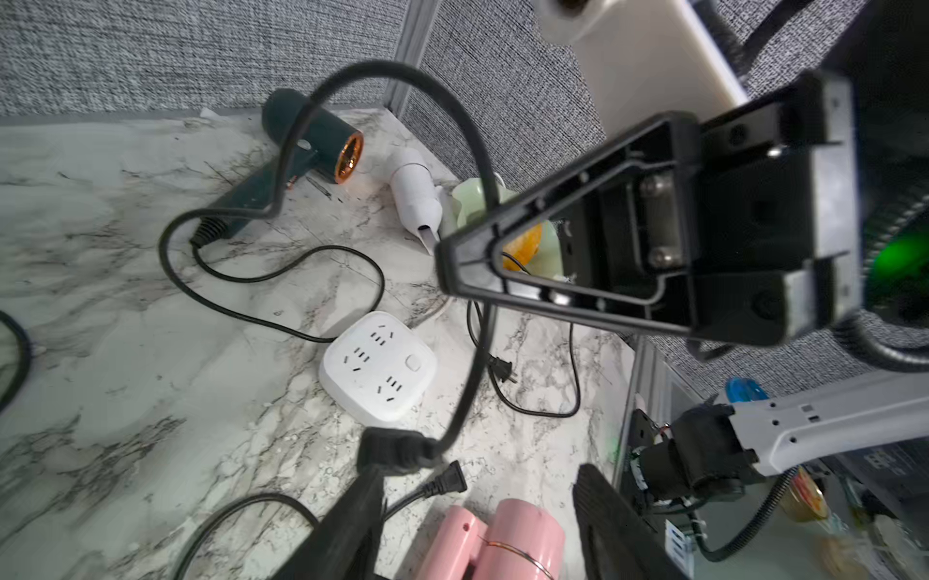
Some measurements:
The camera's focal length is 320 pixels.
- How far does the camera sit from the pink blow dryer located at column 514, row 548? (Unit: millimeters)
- Depth: 259 millimeters.
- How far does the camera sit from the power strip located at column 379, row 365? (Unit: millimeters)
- Depth: 318 millimeters.
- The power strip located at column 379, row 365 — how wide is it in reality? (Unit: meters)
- It measures about 0.094 meters.
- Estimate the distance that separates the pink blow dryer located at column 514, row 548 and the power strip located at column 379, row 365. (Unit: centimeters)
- roughly 18.6 centimeters
